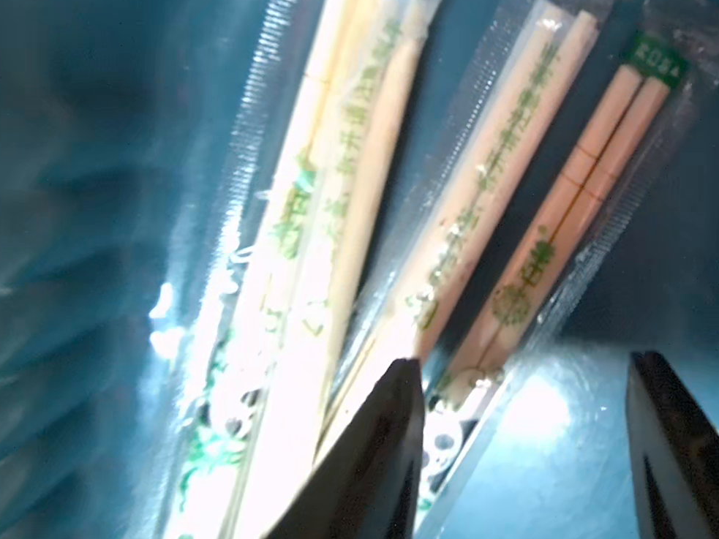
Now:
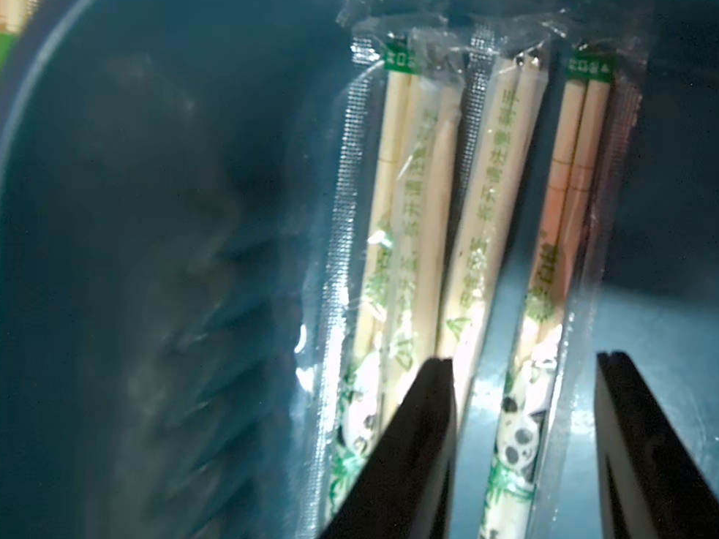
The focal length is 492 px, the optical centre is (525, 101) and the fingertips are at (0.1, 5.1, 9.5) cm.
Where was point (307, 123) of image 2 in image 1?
[193, 23]
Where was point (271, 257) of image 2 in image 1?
[125, 193]
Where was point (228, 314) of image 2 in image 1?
[53, 263]
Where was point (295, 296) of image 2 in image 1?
[158, 246]
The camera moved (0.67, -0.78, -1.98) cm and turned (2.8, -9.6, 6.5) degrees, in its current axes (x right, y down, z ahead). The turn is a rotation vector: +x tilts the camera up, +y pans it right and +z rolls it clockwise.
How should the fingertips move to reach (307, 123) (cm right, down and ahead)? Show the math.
Match in image 1: (193, 23)
Lens distortion: small, but non-square pixels can throw off triangulation
Depth by eye: about 12.4 cm
Right of the camera = (x - centre x) * depth / focal length = (307 - 525) * 12.4 / 492 = -5.5 cm
Down from the camera = (y - centre y) * depth / focal length = (123 - 101) * 12.4 / 492 = 0.6 cm
From the fingertips = (right, down, depth) - fingertips = (-5.5, 0.6, 12.4) - (0.1, 5.1, 9.5) = (-5.6, -4.5, 2.9) cm
If I closed now, would that point be between the fingertips? no
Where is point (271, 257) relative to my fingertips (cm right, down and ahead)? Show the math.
Match in image 1: (125, 193)
Lens distortion: small
Corrected for the turn = (125, 193) rotated by (-2.8, 9.6, -6.5) degrees = (255, 243)
Shift in x = 255 - 271 = -16 px
Pixels from centre = 255 - 525 = -270 px
Depth = (focal length * move right - pixels from centre * move ahead) / shift = (492 * 0.67 - (-270) * (-1.98)) / (-16) = (329.64 - 534.6) / (-16) = -204.96 / (-16) = 12.8 cm
Right of the camera: about -6.6 cm
Down from the camera: about 3.8 cm
From the fingertips = (right, down, depth) - fingertips = (-6.6, 3.8, 12.8) - (0.1, 5.1, 9.5) = (-6.7, -1.3, 3.3) cm
If I closed now, would that point be between the fingertips? no
